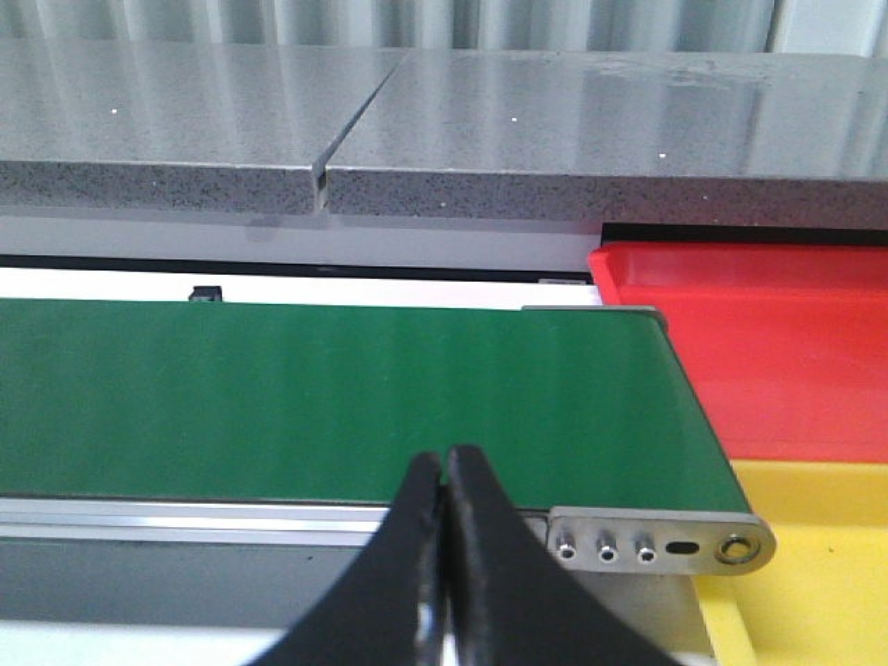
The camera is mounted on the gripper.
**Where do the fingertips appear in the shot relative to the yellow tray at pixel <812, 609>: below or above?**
In the shot, the fingertips are above the yellow tray at pixel <812, 609>.

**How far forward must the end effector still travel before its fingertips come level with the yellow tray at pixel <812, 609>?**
The yellow tray at pixel <812, 609> lies ahead of the gripper tips, along the gripper axis, by 133 mm.

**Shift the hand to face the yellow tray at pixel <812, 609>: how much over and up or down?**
The lateral and vertical move bringing the gripper in line with the yellow tray at pixel <812, 609> is 154 mm right and 148 mm down.

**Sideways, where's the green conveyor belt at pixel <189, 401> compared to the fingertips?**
Lining my fingers up with the green conveyor belt at pixel <189, 401> takes a sideways move of 116 mm left.

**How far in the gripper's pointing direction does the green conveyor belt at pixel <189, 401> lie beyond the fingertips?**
Projected onto the approach axis, the distance from the fingertips to the green conveyor belt at pixel <189, 401> comes to 175 mm.

